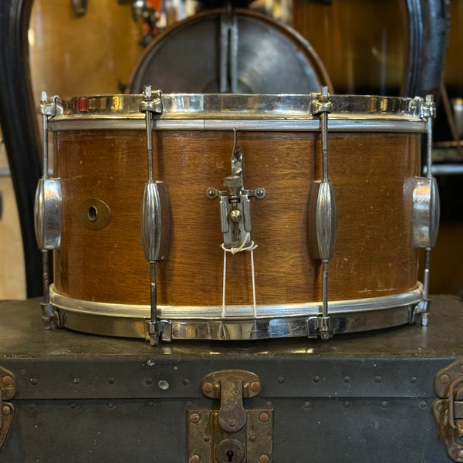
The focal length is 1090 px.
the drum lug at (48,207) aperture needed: 2.5 centimeters
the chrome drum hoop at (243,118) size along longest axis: 35.1 centimeters
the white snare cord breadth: 2.8 centimeters
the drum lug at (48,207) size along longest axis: 23.2 centimeters
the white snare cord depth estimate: 103.1 centimeters
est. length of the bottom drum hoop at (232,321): 34.2 centimeters
